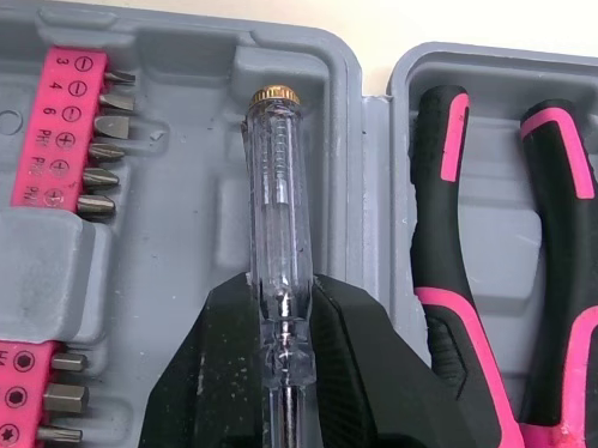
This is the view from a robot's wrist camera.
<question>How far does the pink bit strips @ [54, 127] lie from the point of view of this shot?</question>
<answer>0.117 metres</answer>
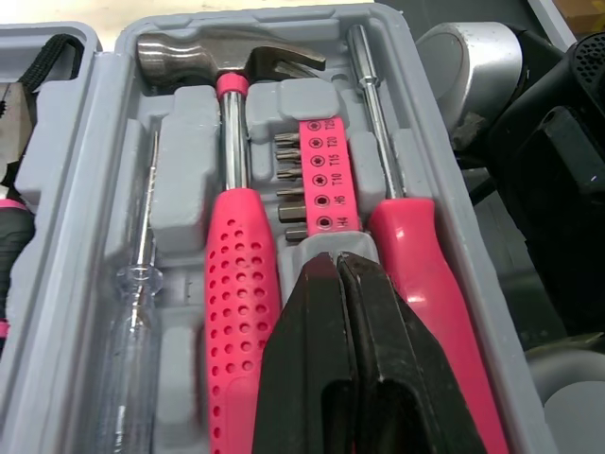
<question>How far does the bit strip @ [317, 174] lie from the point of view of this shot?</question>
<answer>0.117 metres</answer>
